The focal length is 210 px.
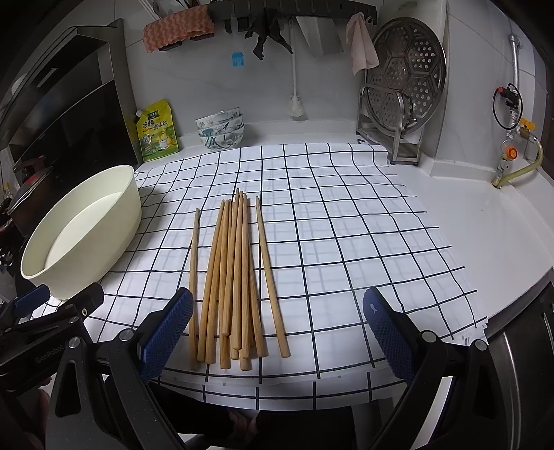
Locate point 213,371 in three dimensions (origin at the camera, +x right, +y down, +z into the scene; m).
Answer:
(-0.056, 0.118, 0.152)

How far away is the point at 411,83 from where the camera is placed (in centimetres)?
28.5

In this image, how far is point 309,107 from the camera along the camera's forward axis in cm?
52.4

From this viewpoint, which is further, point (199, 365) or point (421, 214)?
point (421, 214)

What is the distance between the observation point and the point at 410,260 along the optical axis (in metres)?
0.225

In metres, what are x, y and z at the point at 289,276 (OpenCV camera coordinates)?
(0.013, 0.043, 0.225)

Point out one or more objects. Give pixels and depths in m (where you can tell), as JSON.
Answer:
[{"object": "checked cloth", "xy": [346, 242], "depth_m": 0.254}, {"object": "yellow seasoning pouch", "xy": [158, 133], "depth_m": 0.510}, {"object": "basin", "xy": [82, 232]}, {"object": "metal rack", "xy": [400, 110], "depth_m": 0.325}]

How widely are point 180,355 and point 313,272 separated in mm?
162

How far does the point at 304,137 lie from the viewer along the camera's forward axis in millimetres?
546

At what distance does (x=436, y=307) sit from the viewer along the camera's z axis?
174 mm

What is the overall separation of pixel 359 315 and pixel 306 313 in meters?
0.051

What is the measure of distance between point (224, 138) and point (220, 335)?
42.4 cm

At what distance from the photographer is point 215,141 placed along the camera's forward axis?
1.465ft

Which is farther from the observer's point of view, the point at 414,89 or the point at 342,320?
the point at 414,89

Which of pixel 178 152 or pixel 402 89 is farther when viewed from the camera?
pixel 178 152

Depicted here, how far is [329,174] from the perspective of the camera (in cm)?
37.8

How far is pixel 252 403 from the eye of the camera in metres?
0.137

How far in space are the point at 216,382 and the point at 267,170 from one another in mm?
363
